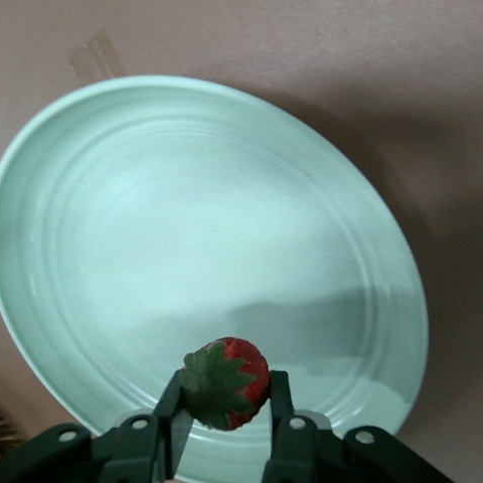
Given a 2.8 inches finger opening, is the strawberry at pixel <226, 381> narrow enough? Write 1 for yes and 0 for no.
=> 1
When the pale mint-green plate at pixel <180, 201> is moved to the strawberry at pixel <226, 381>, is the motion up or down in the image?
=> down
